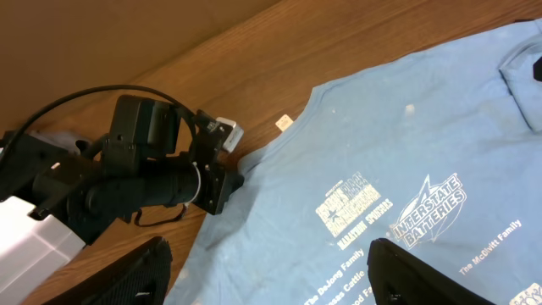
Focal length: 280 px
Is point x=512, y=194 at less than 60 cm from the camera? Answer yes or no.
Yes
Which is nearer to us in this shot, point x=47, y=170 or point x=365, y=143?
point x=47, y=170
I want to know how far point x=284, y=198 is from the camera. [cm]
44.8
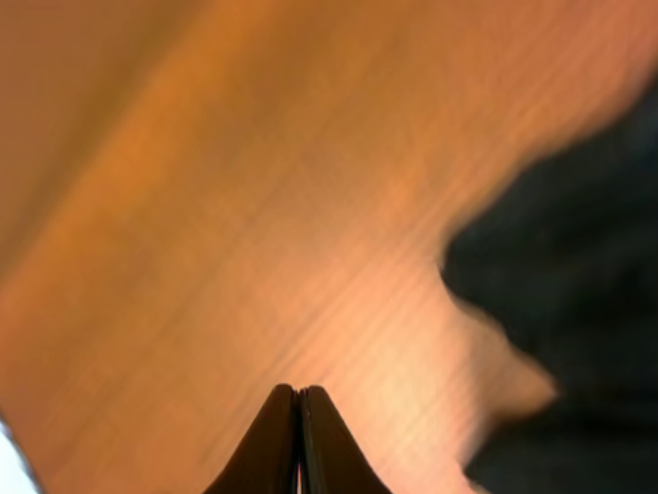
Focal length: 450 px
Is point x=195, y=118 at less than 56 cm from the camera? Answer yes or no.
Yes
Which is nearer to us in this shot, point x=492, y=433 or point x=159, y=381?
point x=492, y=433
I want to know how far point x=122, y=282 is from the camera. [cm]
36.1
